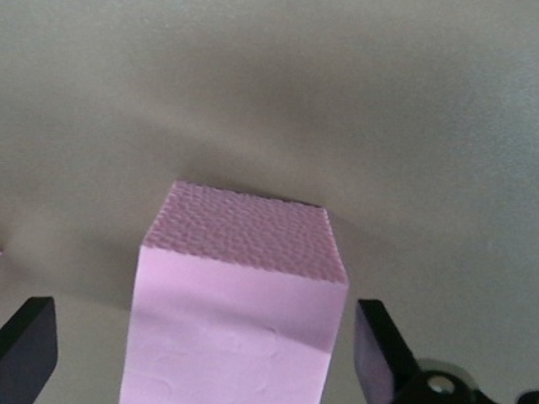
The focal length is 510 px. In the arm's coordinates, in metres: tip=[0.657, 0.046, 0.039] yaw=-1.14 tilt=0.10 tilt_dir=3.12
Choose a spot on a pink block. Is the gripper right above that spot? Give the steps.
Pink block: pixel (240, 286)
Where the gripper would land: (205, 327)
Error right in the image ~ 0.012 m
Error up in the image ~ 0.022 m
Image right, in the arm's axes = (cos(yaw), sin(yaw)) = (cos(-1.14), sin(-1.14)) = (0.418, -0.909)
Image up, in the arm's axes = (-sin(yaw), cos(yaw)) = (0.909, 0.418)
Move = error right * image right + error up * image up = 0.012 * (0.418, -0.909) + 0.022 * (0.909, 0.418) = (0.025, -0.002) m
Goal = tip + move = (0.657, 0.046) + (0.025, -0.002) = (0.682, 0.044) m
Distance to move = sqrt(0.025**2 + (-0.002)**2) = 0.025 m
Lined up (within 0.02 m)? 0.025 >= 0.02, so no
